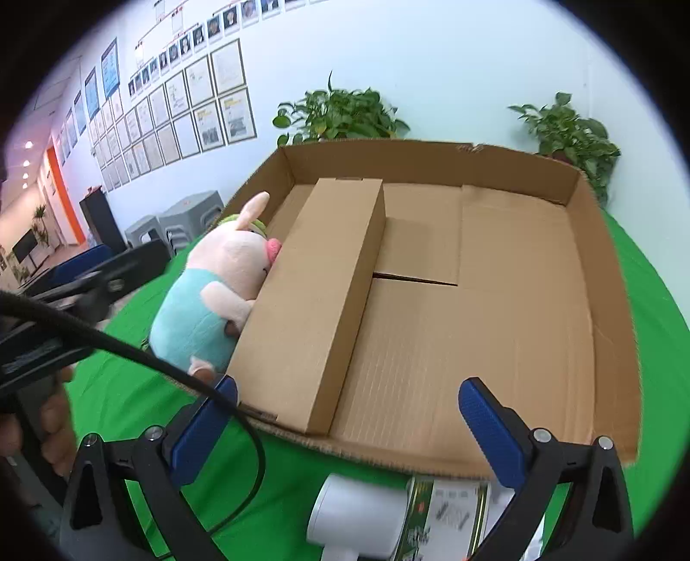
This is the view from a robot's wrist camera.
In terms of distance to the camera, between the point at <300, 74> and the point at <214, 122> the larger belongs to the point at <214, 122>.
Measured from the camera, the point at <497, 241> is 26.4cm away.
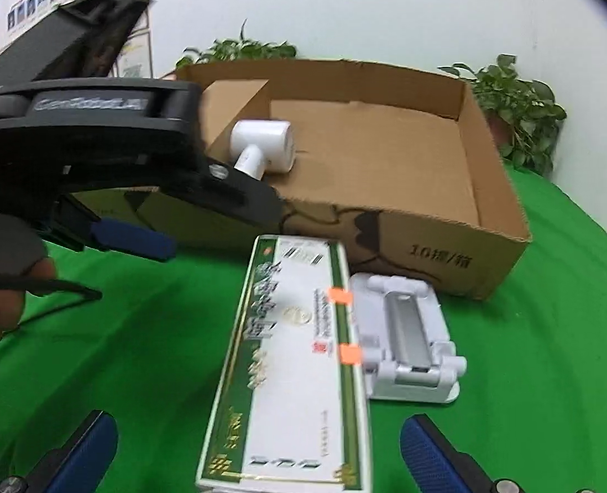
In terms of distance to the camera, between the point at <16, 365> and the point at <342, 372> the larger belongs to the point at <16, 365>.
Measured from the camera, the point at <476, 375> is 18.3cm away.
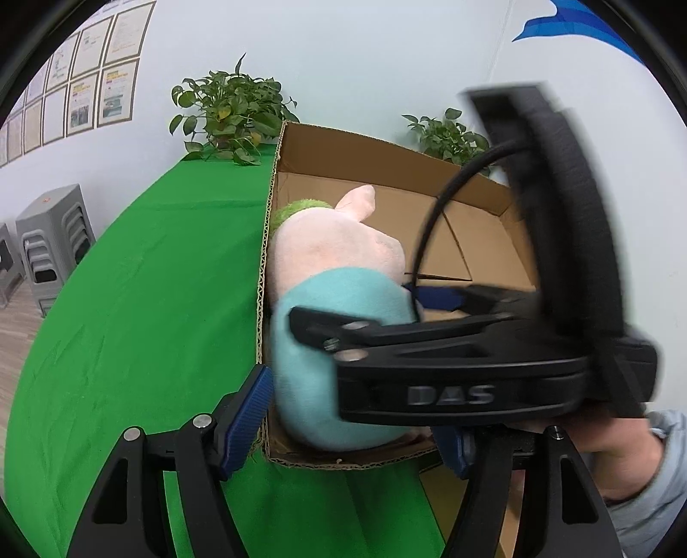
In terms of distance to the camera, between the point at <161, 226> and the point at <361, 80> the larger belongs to the point at <361, 80>.
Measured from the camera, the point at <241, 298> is 30.2cm away.
